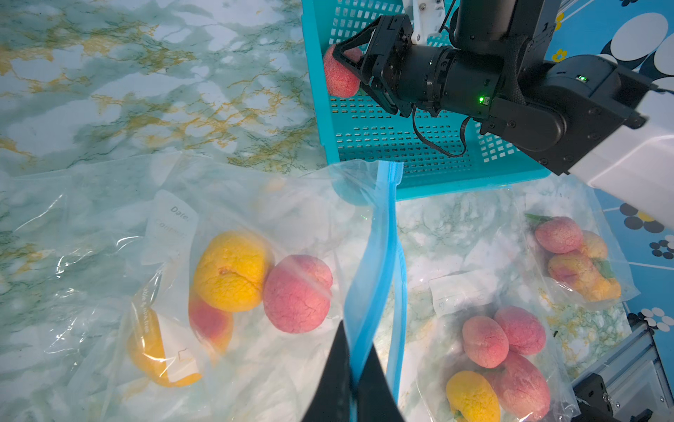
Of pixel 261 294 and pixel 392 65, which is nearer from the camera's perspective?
pixel 261 294

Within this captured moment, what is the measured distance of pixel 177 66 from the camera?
0.304 meters

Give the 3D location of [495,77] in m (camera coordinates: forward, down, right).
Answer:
(0.195, -0.093, 0.122)

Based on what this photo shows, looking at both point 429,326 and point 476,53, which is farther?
point 429,326

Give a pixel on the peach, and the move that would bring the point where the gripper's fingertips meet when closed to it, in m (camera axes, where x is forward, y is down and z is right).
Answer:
[337, 78], offset (0.222, -0.201, -0.014)

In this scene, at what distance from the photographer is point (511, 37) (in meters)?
0.175

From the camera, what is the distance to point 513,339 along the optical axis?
1.157 feet

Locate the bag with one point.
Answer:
[379,256]

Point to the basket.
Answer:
(401, 146)

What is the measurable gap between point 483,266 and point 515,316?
80mm

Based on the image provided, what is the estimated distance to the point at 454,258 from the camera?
0.394 meters

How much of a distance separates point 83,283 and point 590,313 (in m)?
0.814

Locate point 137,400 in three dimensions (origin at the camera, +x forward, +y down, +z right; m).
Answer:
(0.236, 0.189, -0.211)

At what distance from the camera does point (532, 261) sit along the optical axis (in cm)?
45.2

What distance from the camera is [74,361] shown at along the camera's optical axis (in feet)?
0.742

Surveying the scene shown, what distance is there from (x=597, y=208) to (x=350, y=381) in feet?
2.419

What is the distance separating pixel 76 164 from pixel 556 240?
69.6 centimetres

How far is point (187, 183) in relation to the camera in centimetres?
28.5

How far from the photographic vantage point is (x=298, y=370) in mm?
287

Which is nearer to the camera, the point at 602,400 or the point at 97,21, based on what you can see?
the point at 97,21
